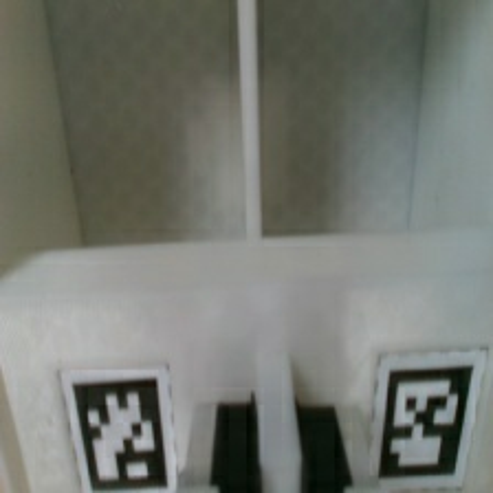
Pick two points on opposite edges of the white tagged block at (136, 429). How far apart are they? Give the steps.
Real size ≈ 2.0 cm
Endpoints: (73, 435), (171, 427)
Size in pixels = √((171 − 73)² + (435 − 427)²) = 98 px
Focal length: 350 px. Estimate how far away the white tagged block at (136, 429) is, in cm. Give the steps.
Distance from the camera = focal length × real size ÷ size in pixels = 350 × 2.0 ÷ 98 = 7.1 cm
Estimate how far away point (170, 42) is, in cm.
11.5
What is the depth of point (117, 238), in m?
0.13
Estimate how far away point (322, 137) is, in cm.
12.4
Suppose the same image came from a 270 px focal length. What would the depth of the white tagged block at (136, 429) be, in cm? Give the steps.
Distance from the camera = focal length × real size ÷ size in pixels = 270 × 2.0 ÷ 98 = 5.5 cm
